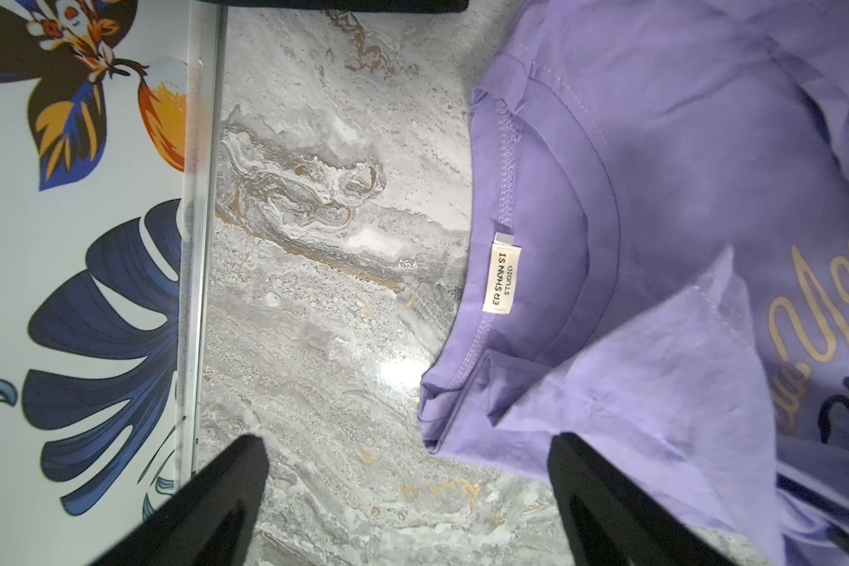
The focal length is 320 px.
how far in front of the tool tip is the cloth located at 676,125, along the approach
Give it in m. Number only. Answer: 0.12
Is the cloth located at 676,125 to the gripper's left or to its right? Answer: right
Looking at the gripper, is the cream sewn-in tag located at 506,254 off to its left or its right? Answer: right
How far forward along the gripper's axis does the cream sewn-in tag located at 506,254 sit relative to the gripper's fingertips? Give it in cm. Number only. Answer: 11
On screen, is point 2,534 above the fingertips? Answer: no
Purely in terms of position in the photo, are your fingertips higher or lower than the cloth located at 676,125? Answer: lower
